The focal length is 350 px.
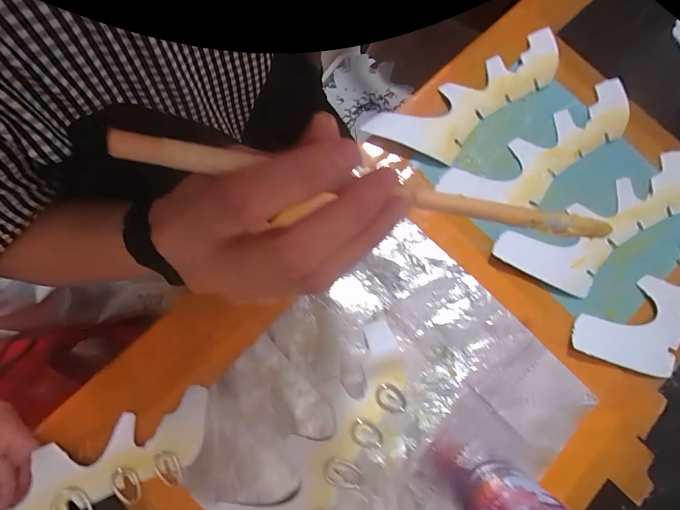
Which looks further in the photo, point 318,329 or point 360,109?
point 360,109

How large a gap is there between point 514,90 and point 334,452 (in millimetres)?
368

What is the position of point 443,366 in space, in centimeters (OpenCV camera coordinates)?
(8.8, 9.5, 29.4)

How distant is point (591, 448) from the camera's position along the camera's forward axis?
0.984 feet

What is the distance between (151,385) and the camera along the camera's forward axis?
0.931 feet

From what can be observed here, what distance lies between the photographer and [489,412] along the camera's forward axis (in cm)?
28.5

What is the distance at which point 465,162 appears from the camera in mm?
327

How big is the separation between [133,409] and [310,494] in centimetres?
15.8

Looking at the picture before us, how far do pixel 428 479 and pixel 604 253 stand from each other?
0.249m

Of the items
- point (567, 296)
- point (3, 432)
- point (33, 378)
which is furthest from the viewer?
point (33, 378)

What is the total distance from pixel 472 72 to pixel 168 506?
1.536 feet

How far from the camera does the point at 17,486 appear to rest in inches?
10.07

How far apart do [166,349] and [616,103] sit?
0.470m

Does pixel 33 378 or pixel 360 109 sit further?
pixel 360 109

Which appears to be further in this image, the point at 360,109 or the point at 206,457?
the point at 360,109

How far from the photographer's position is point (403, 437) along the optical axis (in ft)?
0.920

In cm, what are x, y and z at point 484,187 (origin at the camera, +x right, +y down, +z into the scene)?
(13.9, -6.5, 33.3)

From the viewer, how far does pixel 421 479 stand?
27.7cm

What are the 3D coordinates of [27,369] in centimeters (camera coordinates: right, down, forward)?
(-56.5, 20.7, 62.5)

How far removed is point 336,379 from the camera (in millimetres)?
288

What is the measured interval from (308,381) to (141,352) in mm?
142

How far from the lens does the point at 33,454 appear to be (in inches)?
10.16

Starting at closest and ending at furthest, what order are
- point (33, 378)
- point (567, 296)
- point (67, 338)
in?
point (567, 296), point (33, 378), point (67, 338)
